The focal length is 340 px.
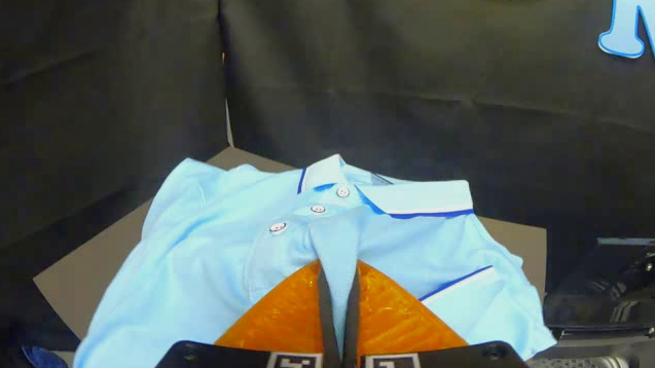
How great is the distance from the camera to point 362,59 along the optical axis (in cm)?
72.6

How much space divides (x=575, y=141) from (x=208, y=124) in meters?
0.892

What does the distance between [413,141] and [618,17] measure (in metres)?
0.625

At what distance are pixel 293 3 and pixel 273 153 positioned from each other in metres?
0.446

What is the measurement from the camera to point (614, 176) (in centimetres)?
61.5

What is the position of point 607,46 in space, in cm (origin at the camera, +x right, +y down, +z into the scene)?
(61.5, -31.3, 48.3)

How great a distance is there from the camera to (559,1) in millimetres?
488

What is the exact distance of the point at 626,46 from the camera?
1.484 ft

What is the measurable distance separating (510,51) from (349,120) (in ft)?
1.435

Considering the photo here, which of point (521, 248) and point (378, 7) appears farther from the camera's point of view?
point (378, 7)

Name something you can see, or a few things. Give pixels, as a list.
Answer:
- dark bench [76, 287]
- shirt [214, 261]
- pale collar [415, 197]

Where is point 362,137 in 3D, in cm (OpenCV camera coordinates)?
(8.9, -13.5, 84.6)

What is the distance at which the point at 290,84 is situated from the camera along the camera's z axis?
2.533ft

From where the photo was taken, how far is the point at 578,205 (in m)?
0.707

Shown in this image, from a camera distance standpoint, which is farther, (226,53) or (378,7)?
(226,53)

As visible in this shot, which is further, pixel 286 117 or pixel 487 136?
pixel 286 117

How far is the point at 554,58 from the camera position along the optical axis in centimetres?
56.6

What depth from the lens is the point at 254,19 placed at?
0.664 m
